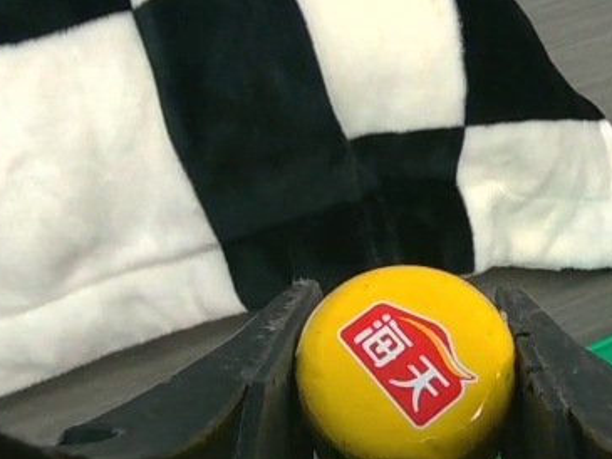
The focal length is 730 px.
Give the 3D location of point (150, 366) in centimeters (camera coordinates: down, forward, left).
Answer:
(7.1, 39.4, 7.9)

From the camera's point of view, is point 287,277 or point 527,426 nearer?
point 527,426

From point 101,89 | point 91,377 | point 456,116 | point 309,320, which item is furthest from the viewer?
point 91,377

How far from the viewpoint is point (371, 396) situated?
0.333 ft

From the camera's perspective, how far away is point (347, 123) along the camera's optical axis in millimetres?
304

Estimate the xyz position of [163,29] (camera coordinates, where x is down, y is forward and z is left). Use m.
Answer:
(-0.075, 0.279, 0.052)

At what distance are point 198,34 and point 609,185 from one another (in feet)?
0.727

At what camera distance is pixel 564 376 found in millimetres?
92

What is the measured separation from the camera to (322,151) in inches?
11.73

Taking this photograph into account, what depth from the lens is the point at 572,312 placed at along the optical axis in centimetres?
38.3

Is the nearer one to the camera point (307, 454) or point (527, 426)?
point (527, 426)

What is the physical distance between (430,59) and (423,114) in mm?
24

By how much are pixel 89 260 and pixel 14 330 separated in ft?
0.148

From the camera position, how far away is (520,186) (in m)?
0.334

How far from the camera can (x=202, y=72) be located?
28.1cm

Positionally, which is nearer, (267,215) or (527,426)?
(527,426)

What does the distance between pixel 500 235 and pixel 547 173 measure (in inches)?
1.47

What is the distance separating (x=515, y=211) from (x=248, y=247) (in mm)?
127

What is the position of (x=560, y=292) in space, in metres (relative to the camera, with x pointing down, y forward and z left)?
(0.035, 0.389, -0.142)

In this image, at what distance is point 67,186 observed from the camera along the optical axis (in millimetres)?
290

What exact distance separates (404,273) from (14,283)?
23.6 cm

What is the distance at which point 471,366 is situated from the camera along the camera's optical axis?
0.336 ft

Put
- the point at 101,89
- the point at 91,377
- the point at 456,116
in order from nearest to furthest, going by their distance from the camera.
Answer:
the point at 101,89
the point at 456,116
the point at 91,377
